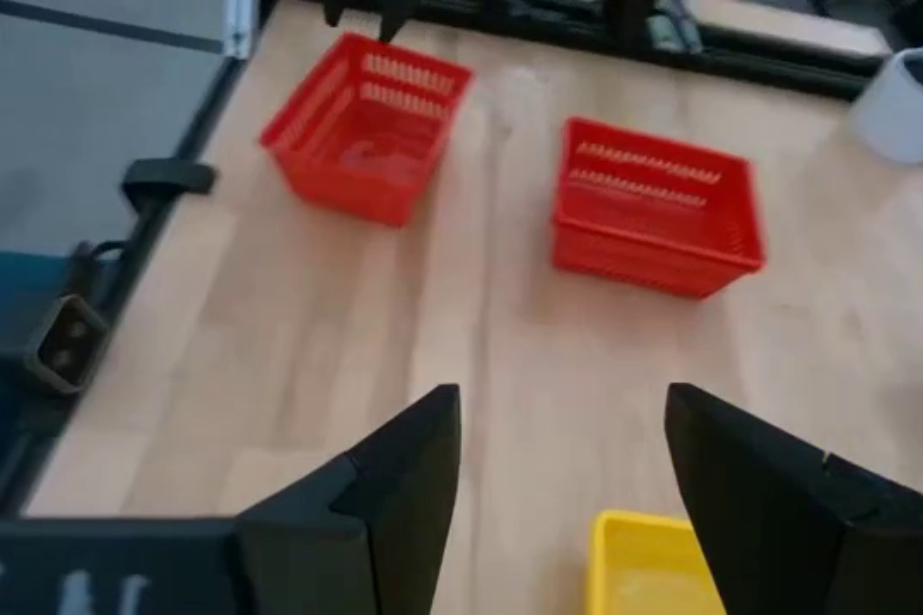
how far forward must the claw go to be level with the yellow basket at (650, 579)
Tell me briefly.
Approximately 5.4 inches.
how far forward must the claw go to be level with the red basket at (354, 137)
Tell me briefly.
Approximately 15.3 inches.
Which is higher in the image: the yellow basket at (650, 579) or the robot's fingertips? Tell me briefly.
In the image, the robot's fingertips appear higher than the yellow basket at (650, 579).
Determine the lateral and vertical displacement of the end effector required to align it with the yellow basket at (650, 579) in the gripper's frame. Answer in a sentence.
I'd say 2.6 inches to the right and 7.4 inches down.
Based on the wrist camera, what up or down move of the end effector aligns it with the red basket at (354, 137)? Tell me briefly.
A correction of 1.2 inches up.
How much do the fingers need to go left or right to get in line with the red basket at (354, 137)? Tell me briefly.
Roughly 5.5 inches to the left.
